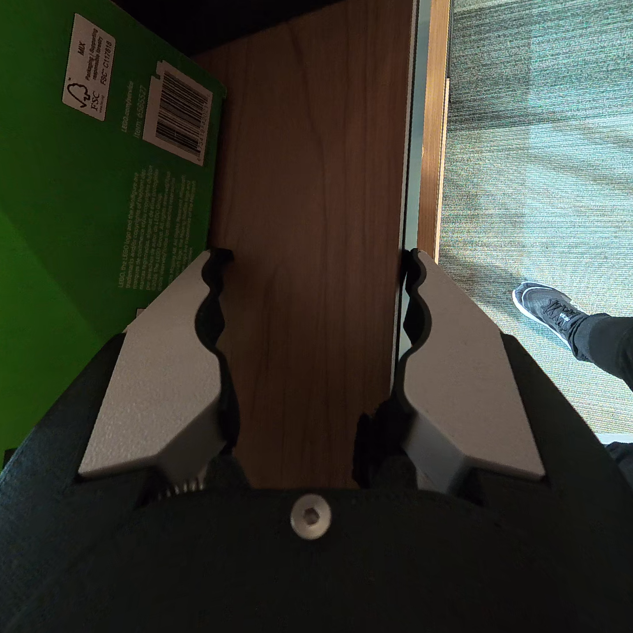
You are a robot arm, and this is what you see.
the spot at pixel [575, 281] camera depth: 108 cm
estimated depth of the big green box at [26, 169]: 9 cm
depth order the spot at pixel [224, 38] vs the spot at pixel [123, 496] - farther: The spot at pixel [224, 38]
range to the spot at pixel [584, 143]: 104 cm
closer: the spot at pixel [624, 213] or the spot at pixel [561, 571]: The spot at pixel [561, 571]
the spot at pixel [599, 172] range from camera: 104 cm
